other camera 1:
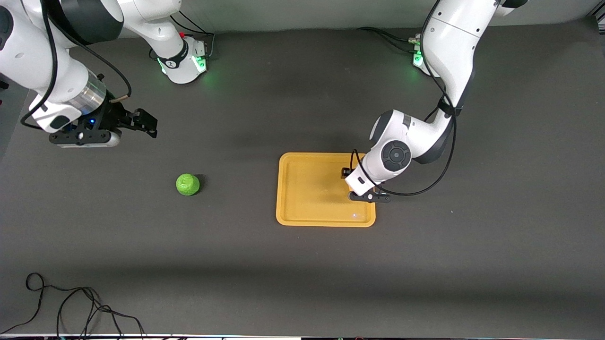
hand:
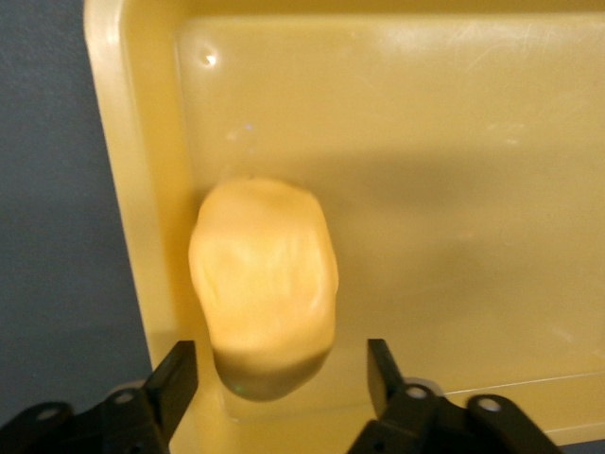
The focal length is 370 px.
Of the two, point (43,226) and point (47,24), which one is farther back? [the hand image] Point (43,226)
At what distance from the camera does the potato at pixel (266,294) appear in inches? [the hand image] 5.8 inches
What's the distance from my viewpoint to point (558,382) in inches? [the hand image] 9.7 inches
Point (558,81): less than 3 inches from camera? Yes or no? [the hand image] No
